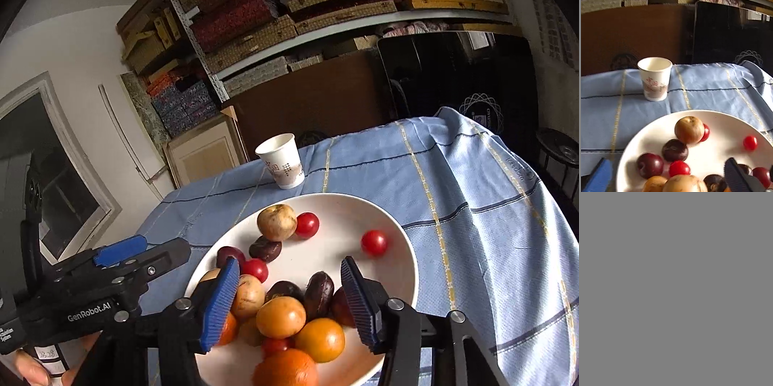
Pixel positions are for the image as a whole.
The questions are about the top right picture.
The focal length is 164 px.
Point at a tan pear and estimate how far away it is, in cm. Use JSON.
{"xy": [689, 129], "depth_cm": 24.0}
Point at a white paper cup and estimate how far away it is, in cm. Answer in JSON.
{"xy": [655, 79], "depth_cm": 33.1}
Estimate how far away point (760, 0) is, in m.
0.915
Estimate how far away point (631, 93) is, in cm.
39.7
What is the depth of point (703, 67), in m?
0.488
